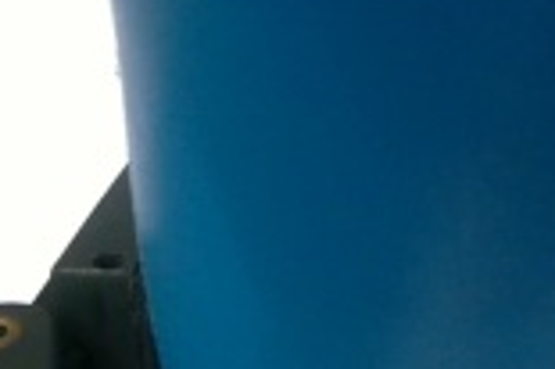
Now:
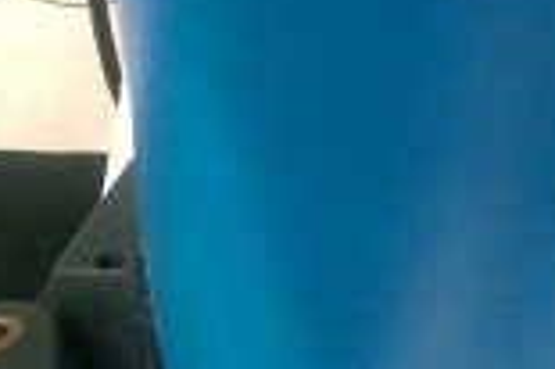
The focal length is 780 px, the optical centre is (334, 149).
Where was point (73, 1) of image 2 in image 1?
out of view
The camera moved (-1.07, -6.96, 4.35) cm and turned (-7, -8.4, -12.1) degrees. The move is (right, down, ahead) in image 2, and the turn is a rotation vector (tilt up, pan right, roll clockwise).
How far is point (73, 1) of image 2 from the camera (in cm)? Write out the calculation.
Match in image 1: out of view, so can't triangulate
Depth ≈ 140.0 cm
